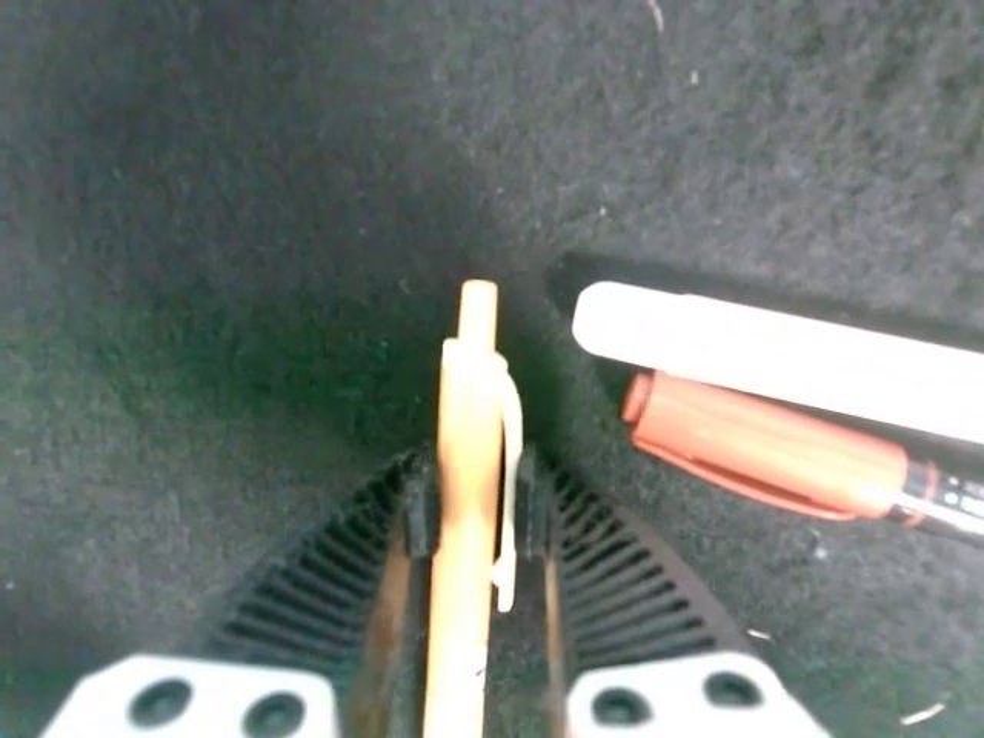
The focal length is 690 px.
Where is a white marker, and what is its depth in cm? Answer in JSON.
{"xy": [786, 352], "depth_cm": 10.9}
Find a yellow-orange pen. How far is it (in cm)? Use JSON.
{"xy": [466, 446], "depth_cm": 12.1}
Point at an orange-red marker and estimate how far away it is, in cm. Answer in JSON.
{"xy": [763, 449], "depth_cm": 11.1}
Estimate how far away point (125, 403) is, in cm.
13.8
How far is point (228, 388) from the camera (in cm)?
13.4
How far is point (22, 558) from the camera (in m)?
0.154
